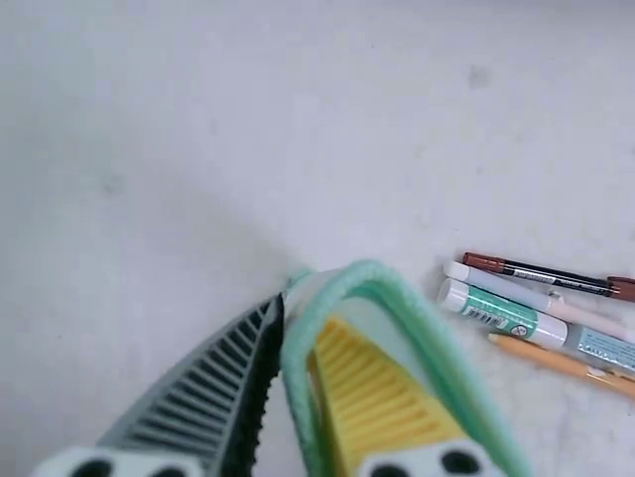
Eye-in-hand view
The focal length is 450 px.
- Distance of pixel column 541, row 132 relative to pixel column 193, row 124 in cm? A rough figure will do. Just the number.
= 20
- Tell me if pixel column 193, row 124 is nearer to the camera than 10 centimetres.
= no
- How far off is pixel column 102, row 251 from whoever took this picture in cm? A rough figure will do. Just the number.
= 26
